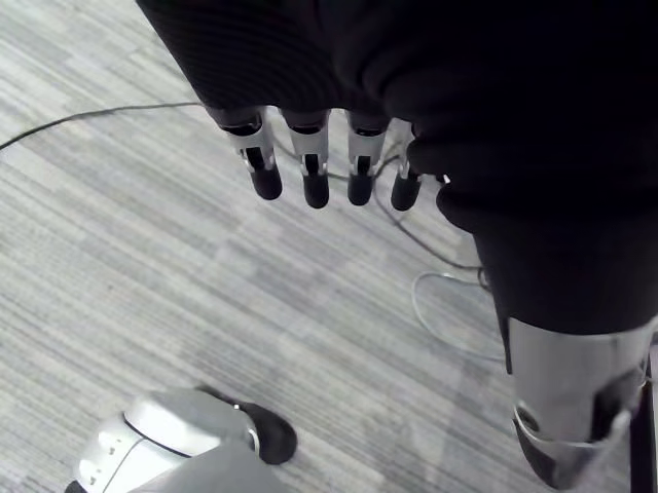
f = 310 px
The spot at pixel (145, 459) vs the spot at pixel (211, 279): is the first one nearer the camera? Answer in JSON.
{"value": true}
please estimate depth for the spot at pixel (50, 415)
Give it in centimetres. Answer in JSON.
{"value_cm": 42.7}
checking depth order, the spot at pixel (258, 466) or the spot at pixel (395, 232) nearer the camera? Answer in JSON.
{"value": "spot at pixel (258, 466)"}
